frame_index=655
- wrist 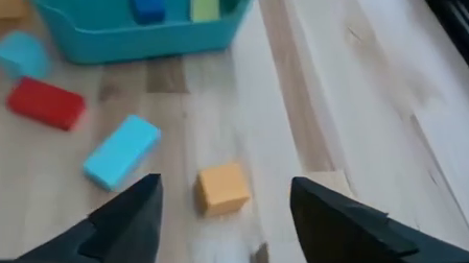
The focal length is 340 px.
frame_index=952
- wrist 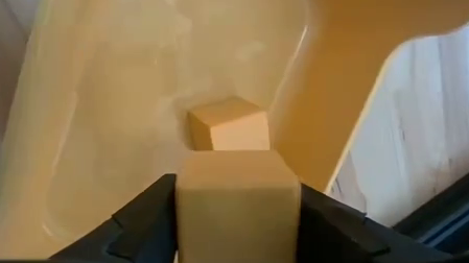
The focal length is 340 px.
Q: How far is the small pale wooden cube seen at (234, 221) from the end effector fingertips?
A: 0.027 metres
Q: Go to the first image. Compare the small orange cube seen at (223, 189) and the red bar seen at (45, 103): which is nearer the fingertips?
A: the small orange cube
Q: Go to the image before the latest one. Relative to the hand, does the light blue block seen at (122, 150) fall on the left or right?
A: left
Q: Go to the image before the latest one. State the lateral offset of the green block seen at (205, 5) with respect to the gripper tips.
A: left: 0.003 metres
